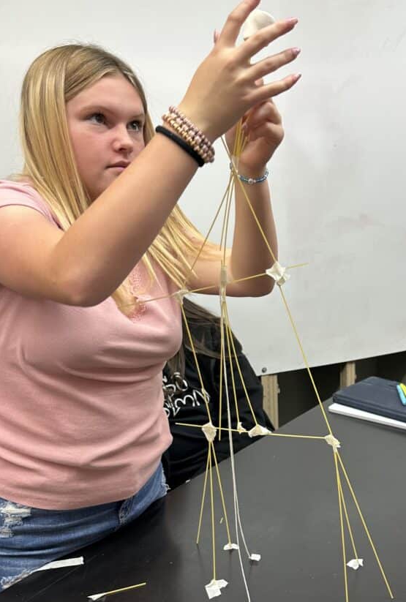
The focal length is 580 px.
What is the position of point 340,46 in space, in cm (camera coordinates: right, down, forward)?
(41, -75, 169)

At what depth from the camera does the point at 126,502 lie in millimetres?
824

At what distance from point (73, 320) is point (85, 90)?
31 cm

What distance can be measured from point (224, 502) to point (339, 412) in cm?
38

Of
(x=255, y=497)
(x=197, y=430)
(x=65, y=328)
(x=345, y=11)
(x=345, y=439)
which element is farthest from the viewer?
(x=345, y=11)

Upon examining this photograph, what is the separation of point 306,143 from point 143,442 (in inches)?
46.0

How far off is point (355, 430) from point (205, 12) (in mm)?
1169

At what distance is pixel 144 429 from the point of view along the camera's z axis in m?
0.84

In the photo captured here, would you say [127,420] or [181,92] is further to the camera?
[181,92]

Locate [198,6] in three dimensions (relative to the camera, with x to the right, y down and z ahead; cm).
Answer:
(-1, -79, 155)

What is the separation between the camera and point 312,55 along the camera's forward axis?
1669 mm

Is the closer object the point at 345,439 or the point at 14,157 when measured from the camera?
the point at 345,439

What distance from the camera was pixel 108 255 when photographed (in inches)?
20.9

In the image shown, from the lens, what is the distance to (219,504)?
0.84 meters

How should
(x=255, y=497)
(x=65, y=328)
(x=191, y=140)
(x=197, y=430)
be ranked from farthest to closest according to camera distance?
(x=197, y=430), (x=255, y=497), (x=65, y=328), (x=191, y=140)

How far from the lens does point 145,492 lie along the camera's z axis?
0.86 meters

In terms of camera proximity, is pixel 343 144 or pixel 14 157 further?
pixel 343 144

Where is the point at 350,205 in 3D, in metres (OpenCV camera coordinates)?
(0.47, -0.30, 1.81)

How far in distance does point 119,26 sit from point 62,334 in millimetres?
1081

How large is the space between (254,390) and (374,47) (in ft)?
3.61

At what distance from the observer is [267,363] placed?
5.94ft

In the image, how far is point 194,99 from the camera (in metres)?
0.54

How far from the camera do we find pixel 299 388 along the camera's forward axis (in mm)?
2190
